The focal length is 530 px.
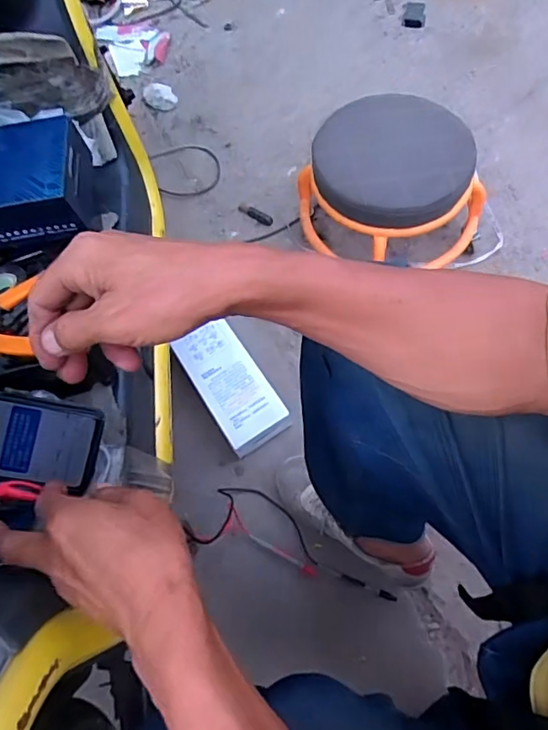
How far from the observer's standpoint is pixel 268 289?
1.030ft

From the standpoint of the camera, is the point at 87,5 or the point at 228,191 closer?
the point at 228,191

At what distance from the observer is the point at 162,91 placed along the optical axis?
3.909 ft

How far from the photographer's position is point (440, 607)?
31.04 inches

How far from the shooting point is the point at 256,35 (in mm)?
1248

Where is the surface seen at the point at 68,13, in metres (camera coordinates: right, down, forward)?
(-0.235, -0.404, 0.594)

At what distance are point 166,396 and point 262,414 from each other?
0.25m

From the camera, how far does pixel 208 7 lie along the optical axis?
127.8 centimetres

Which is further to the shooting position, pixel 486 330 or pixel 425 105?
pixel 425 105

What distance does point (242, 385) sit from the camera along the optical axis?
2.888 ft

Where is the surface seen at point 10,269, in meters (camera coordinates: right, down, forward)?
(-0.284, -0.105, 0.585)

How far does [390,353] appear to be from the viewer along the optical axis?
0.35 m

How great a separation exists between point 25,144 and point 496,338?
0.47 meters

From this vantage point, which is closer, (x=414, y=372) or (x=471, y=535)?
(x=414, y=372)

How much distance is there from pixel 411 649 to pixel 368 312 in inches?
24.32

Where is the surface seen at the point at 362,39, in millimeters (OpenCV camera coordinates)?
(216, -798, 1239)

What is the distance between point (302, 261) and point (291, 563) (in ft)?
2.00

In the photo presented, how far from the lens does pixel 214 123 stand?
1159mm

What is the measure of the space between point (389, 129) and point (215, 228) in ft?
1.31

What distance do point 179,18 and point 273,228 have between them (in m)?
0.67

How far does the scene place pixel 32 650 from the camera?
358 mm

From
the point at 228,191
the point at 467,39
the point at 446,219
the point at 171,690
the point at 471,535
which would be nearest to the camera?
the point at 171,690

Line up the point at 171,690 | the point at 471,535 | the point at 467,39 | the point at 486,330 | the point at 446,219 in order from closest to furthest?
the point at 171,690 < the point at 486,330 < the point at 471,535 < the point at 446,219 < the point at 467,39
